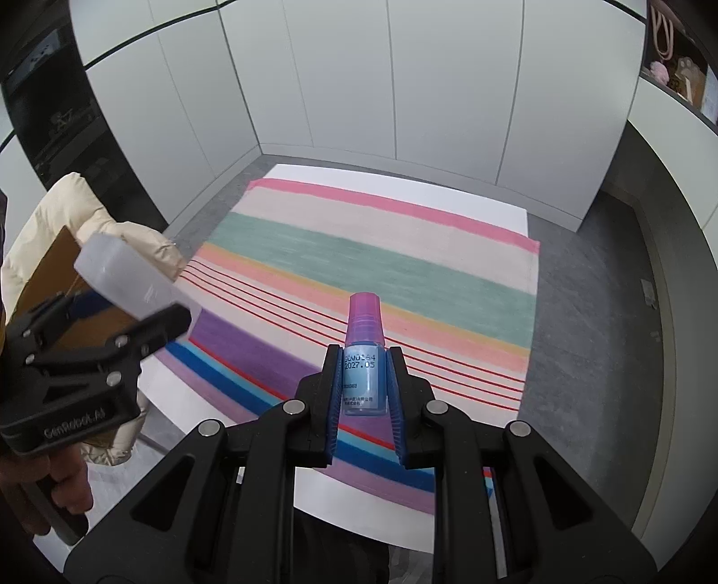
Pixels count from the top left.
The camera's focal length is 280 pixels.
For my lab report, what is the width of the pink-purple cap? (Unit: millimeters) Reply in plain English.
It measures about 15 mm.
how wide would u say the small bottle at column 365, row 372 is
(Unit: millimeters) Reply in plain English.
Close to 17 mm.
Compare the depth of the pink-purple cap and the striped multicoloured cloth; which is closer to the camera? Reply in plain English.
The pink-purple cap, by the look of it.
